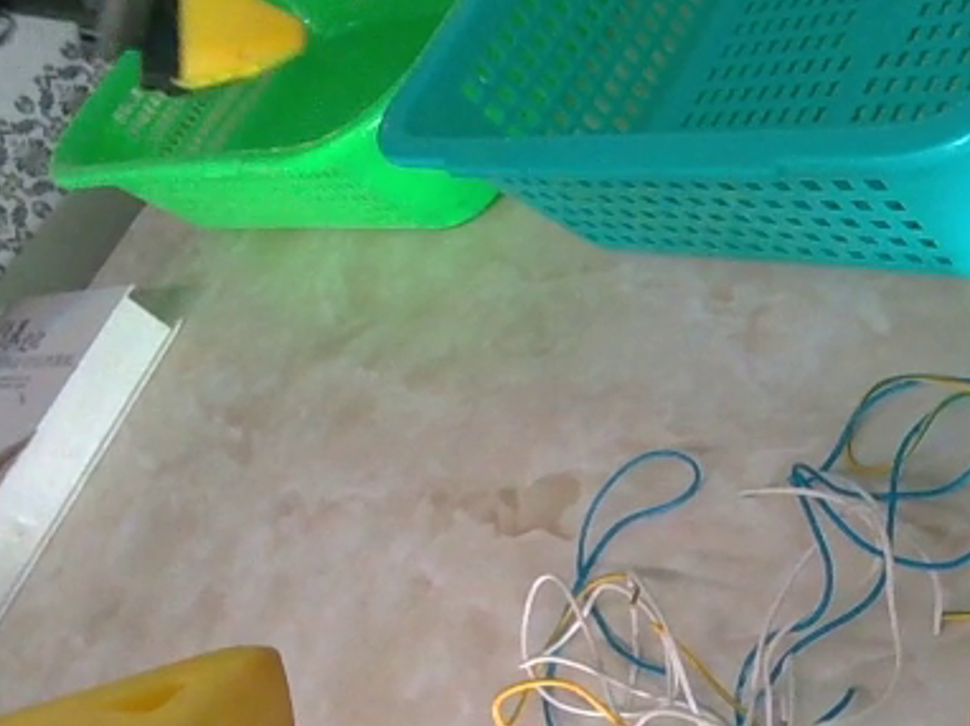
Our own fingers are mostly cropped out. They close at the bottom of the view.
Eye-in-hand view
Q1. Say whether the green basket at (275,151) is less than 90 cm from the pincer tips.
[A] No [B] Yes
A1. [B]

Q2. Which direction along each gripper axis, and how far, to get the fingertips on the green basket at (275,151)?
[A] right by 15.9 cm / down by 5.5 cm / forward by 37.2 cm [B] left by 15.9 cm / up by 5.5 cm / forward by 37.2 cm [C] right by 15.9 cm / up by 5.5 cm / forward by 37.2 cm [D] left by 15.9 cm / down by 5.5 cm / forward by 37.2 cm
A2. [D]

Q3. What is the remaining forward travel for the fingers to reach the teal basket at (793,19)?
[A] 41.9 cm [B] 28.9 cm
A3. [A]

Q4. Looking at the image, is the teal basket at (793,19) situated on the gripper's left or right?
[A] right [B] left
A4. [A]

